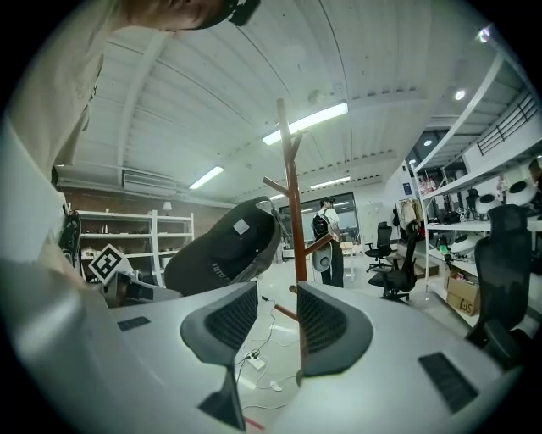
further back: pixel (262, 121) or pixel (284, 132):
pixel (262, 121)
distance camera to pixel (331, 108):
1.11 meters
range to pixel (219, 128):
1.69 meters
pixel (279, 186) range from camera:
0.36 meters
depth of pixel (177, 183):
2.98 meters
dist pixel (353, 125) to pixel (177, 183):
4.32 meters
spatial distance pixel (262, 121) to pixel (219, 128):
0.69 meters
